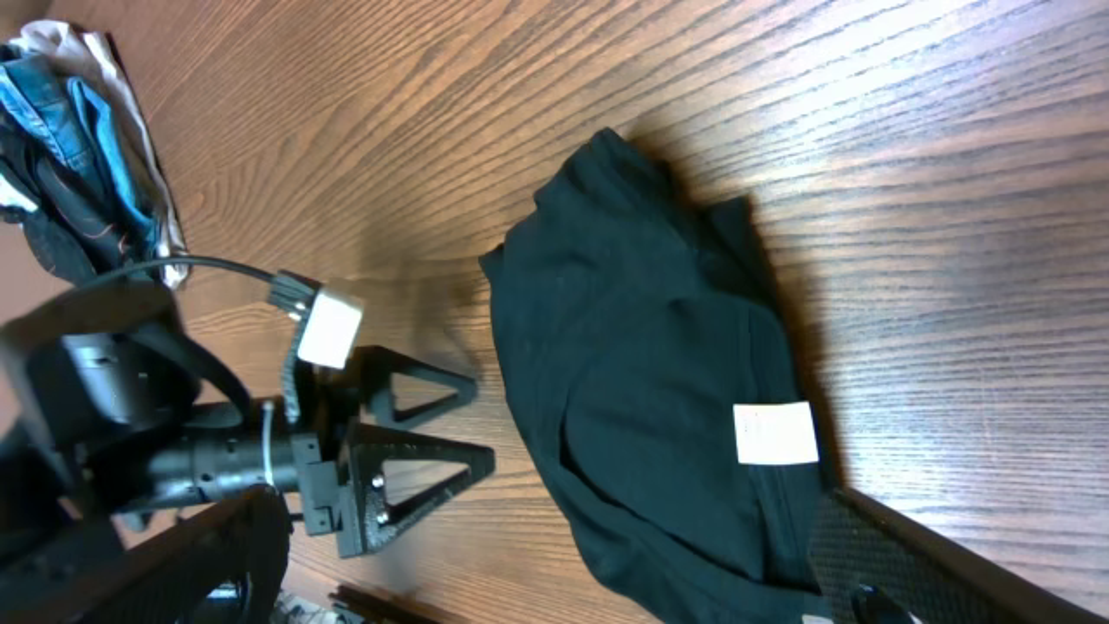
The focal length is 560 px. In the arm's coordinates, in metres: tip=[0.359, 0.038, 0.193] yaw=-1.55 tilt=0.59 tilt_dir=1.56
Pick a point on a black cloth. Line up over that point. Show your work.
Black cloth: pixel (642, 335)
Where the gripper would land: (804, 238)
Offset right in the image ≈ -0.060 m
Offset up in the image ≈ -0.053 m
Image right, in the arm's axes = (cos(yaw), sin(yaw)) = (cos(-1.55), sin(-1.55)) = (0.021, -1.000)
Image up, in the arm's axes = (-sin(yaw), cos(yaw)) = (1.000, 0.021)
Move = offset right × image right + offset up × image up = -0.060 × (0.021, -1.000) + (-0.053) × (1.000, 0.021) = (-0.054, 0.059) m
New position = tip + move = (0.359, 0.038) + (-0.054, 0.059) = (0.305, 0.097) m
Length of the move = √((-0.054)² + 0.059²) = 0.080 m
Lined up before moving (within 0.02 m)? 0.080 ≥ 0.02, so no
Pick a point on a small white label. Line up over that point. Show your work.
Small white label: pixel (775, 435)
Where the gripper would land: (804, 238)
Offset right in the image ≈ 0.009 m (measured parallel to the ground, though from here the point appears left of the landing spot)
Offset up in the image ≈ -0.082 m
Image right, in the arm's axes = (cos(yaw), sin(yaw)) = (cos(-1.55), sin(-1.55)) = (0.021, -1.000)
Image up, in the arm's axes = (-sin(yaw), cos(yaw)) = (1.000, 0.021)
Move = offset right × image right + offset up × image up = 0.009 × (0.021, -1.000) + (-0.082) × (1.000, 0.021) = (-0.082, -0.011) m
New position = tip + move = (0.359, 0.038) + (-0.082, -0.011) = (0.277, 0.027) m
Length of the move = √((-0.082)² + (-0.011)²) = 0.083 m
Lined up before moving (within 0.02 m)? 0.083 ≥ 0.02, so no
